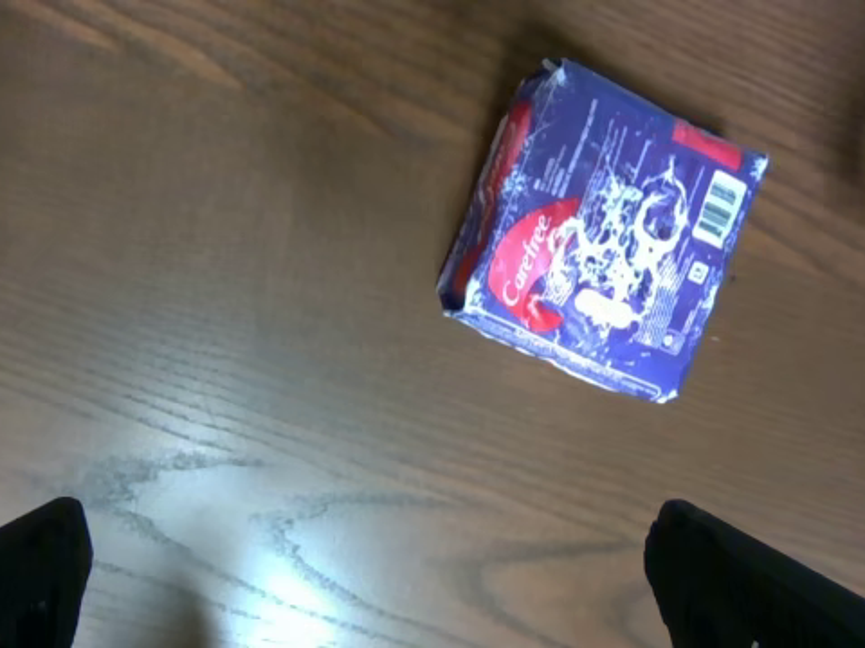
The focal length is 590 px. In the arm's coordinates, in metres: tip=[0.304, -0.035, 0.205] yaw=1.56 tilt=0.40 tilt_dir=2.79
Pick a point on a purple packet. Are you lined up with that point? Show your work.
Purple packet: at (584, 269)
Where the gripper would land: (307, 357)
Error right in the picture ~ 0.119 m
Error up in the picture ~ 0.047 m
Picture right, in the arm's axes = (cos(yaw), sin(yaw)) = (cos(1.56), sin(1.56)) = (0.011, 1.000)
Picture up, in the arm's axes = (-sin(yaw), cos(yaw)) = (-1.000, 0.011)
Move = error right * picture right + error up * picture up = 0.119 * (0.011, 1.000) + 0.047 * (-1.000, 0.011) = (-0.046, 0.120) m
Goal = tip + move = (0.304, -0.035) + (-0.046, 0.120) = (0.258, 0.085) m
Length of the move = sqrt((-0.046)**2 + 0.120**2) = 0.129 m
Lined up (within 0.02 m)? 0.129 >= 0.02, so no
